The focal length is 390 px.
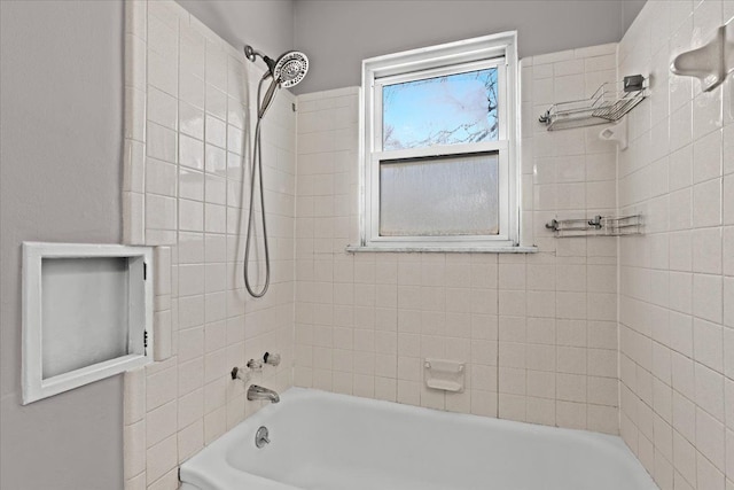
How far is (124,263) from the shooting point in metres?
1.24

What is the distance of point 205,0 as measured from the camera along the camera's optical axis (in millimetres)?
1543

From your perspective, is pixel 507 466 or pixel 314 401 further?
pixel 314 401

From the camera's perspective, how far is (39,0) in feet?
3.22

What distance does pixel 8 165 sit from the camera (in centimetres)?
91

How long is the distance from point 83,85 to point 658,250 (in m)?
1.81

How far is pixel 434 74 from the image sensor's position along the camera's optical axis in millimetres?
2055

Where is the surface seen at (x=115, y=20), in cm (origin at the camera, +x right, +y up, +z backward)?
(-76, 68, -117)

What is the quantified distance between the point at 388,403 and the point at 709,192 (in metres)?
1.54

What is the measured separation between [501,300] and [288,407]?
3.80 feet

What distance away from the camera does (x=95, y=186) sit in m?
1.12

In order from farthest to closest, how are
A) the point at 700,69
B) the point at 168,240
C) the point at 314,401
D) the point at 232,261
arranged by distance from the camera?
the point at 314,401 → the point at 232,261 → the point at 168,240 → the point at 700,69

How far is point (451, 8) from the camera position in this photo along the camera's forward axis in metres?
1.92

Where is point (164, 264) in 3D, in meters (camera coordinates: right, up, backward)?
(-0.68, -0.07, -1.31)

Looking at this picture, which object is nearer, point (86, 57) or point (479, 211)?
point (86, 57)

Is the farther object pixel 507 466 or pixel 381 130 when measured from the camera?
pixel 381 130

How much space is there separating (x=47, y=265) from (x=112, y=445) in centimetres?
56

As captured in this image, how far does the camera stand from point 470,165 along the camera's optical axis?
197cm

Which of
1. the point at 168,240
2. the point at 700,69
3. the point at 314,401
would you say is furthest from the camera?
the point at 314,401

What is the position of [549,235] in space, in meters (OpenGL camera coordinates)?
(0.81, 0.04, -1.73)

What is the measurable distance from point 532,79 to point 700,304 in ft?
3.88

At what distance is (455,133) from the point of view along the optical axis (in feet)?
6.63

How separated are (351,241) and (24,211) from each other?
1354mm
